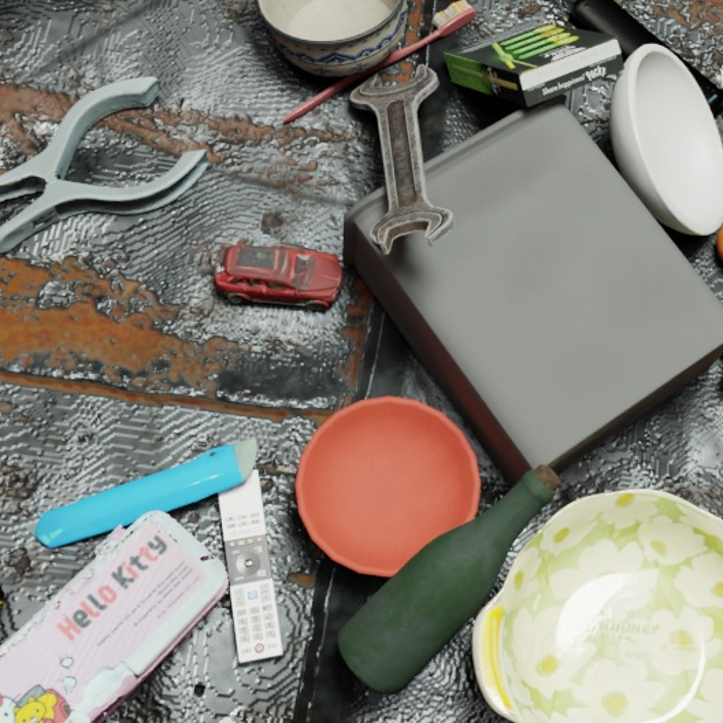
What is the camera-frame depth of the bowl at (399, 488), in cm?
85.1
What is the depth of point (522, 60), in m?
0.935
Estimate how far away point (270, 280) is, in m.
0.885
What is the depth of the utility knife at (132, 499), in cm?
83.1
